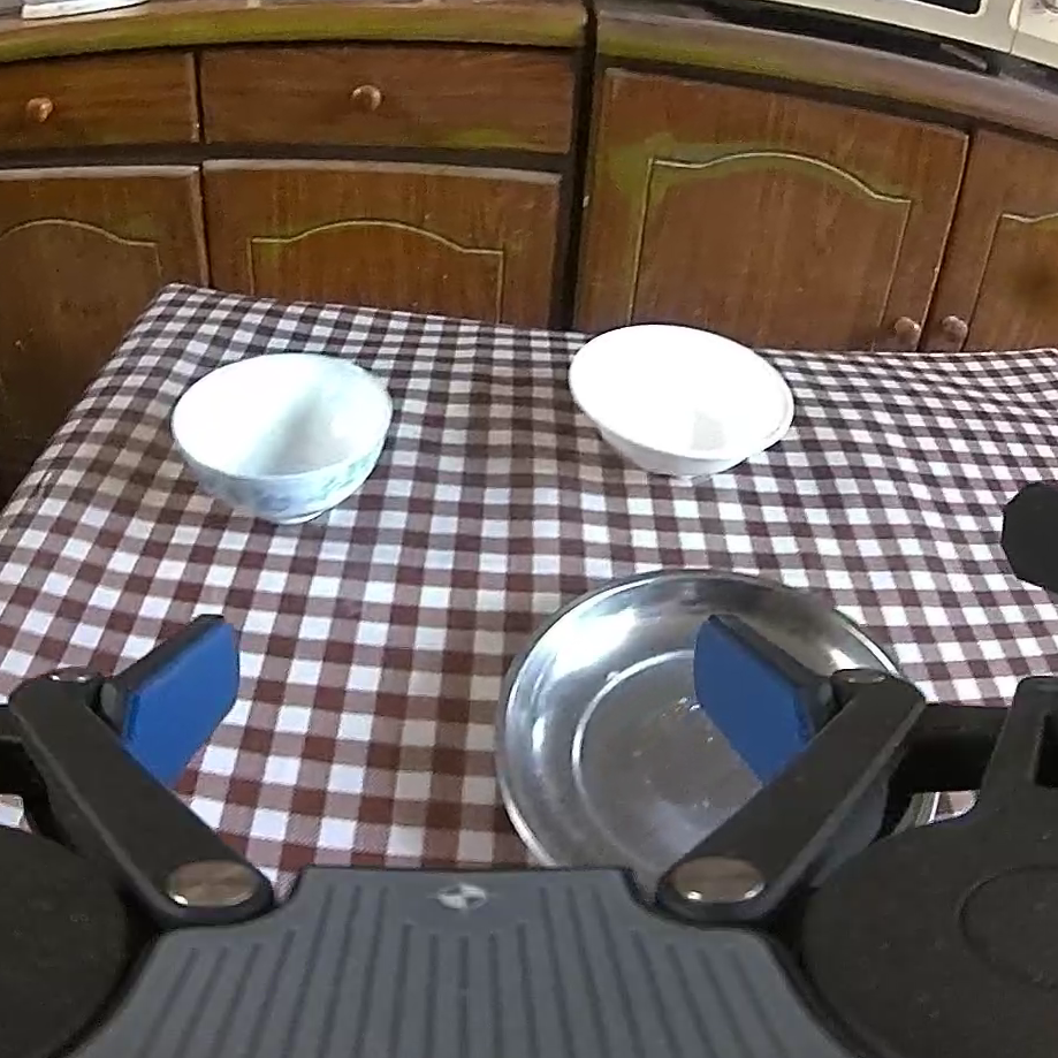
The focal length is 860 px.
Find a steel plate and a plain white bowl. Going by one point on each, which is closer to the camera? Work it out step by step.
Steel plate: at (624, 753), depth ~ 38.6 cm
Plain white bowl: at (682, 413), depth ~ 60.7 cm
Compare the depths: 38.6 < 60.7
Closer: steel plate
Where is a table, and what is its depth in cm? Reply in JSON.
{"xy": [428, 569], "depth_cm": 48.7}
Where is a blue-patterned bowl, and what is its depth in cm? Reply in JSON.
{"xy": [281, 436], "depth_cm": 54.1}
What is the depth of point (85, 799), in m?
0.070
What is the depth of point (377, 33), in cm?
73.2
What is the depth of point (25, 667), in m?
0.397
